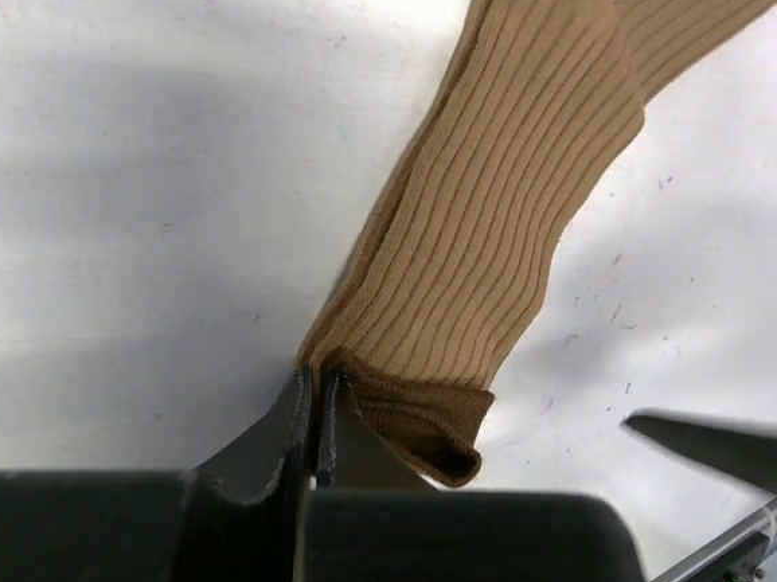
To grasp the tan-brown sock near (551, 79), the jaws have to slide right.
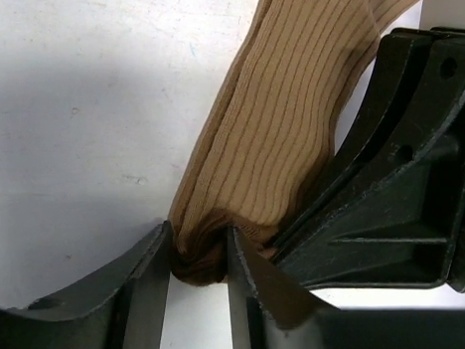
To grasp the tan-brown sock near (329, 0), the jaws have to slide right.
